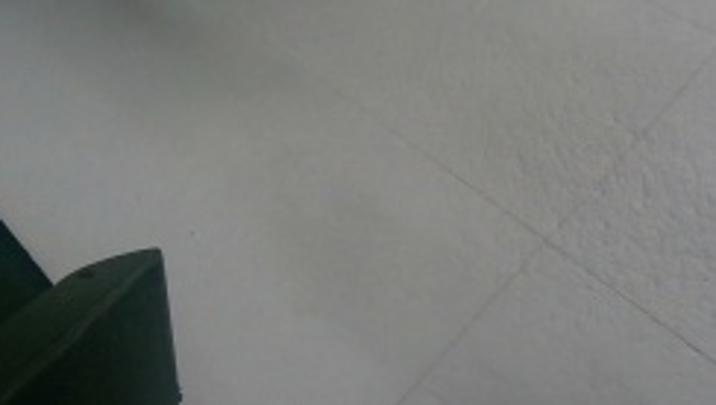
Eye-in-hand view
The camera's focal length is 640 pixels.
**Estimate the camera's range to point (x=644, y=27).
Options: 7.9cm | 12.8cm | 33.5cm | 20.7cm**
20.7cm

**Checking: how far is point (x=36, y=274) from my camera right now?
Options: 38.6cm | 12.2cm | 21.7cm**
21.7cm

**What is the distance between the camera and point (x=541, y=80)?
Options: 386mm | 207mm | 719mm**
207mm

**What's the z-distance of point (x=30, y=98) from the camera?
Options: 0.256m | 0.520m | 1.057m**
0.256m

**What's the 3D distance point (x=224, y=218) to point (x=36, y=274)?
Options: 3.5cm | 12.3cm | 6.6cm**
6.6cm

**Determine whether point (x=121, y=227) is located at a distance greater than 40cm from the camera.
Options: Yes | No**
No

